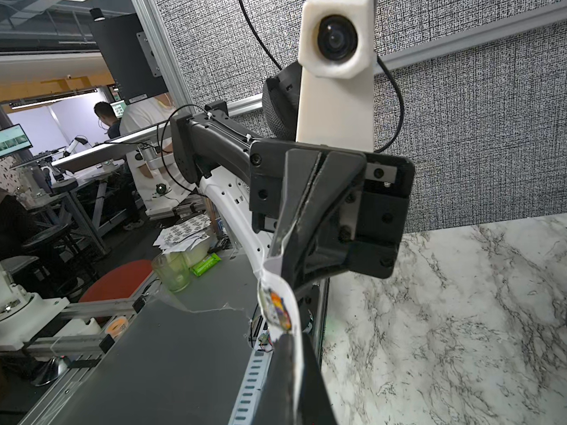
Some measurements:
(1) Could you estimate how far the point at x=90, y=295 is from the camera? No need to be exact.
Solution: Maybe 125 cm.
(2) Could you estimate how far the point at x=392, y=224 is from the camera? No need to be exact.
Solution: Maybe 17 cm.
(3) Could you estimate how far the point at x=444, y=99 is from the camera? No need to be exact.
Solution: Maybe 62 cm.
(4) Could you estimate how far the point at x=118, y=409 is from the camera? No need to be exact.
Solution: Maybe 56 cm.
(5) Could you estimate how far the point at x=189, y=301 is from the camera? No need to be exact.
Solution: Maybe 78 cm.
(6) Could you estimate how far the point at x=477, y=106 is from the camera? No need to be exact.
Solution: Maybe 61 cm.
